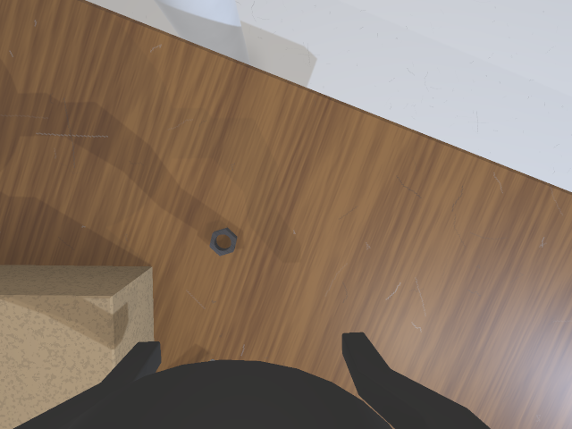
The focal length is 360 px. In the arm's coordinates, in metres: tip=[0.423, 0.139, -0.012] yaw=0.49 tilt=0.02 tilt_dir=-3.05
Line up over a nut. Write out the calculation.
Nut: at (220, 249)
Where the gripper would land: (258, 306)
Error right in the picture ≈ -0.019 m
Error up in the picture ≈ 0.034 m
Picture right, in the arm's axes = (cos(yaw), sin(yaw)) = (cos(0.49), sin(0.49)) = (0.882, 0.471)
Picture up, in the arm's axes = (-sin(yaw), cos(yaw)) = (-0.471, 0.882)
Move = error right × picture right + error up × picture up = -0.019 × (0.882, 0.471) + 0.034 × (-0.471, 0.882) = (-0.033, 0.021) m
Target = tip + move = (0.423, 0.139) + (-0.033, 0.021) = (0.390, 0.160) m
Length of the move = √((-0.033)² + 0.021²) = 0.039 m
Lined up before moving (within 0.02 m)? 0.039 ≥ 0.02, so no
